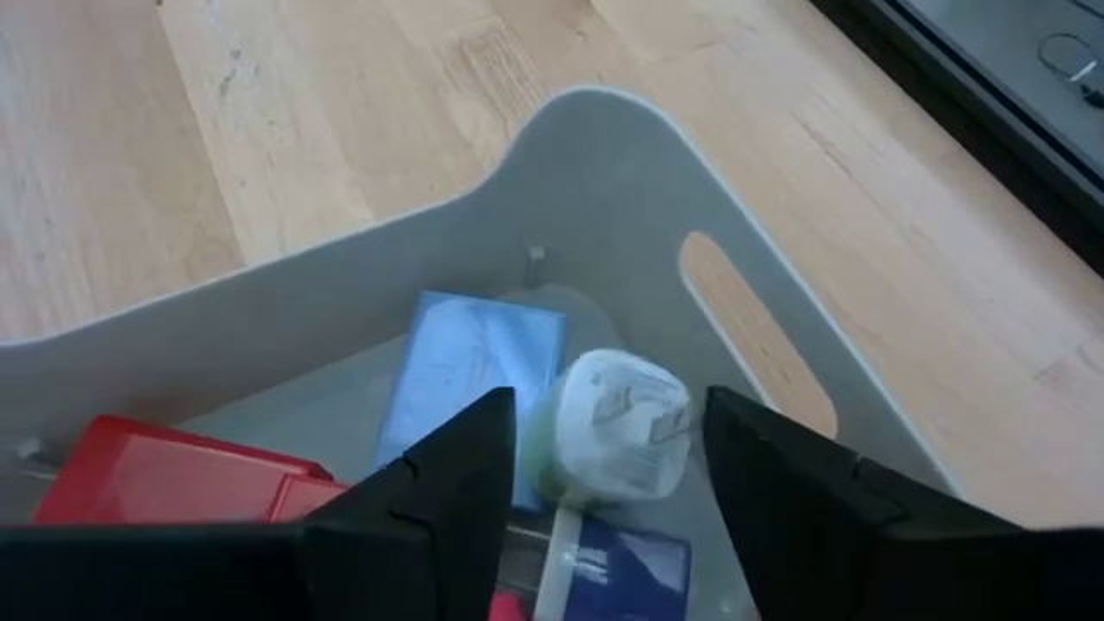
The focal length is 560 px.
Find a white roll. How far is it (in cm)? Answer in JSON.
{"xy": [621, 420], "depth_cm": 11.0}
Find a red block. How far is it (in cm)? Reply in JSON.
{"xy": [175, 480], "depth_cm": 13.3}
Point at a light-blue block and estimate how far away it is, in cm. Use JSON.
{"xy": [468, 370], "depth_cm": 15.2}
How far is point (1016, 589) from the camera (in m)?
0.041
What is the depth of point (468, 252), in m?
0.165
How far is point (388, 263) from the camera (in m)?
0.151
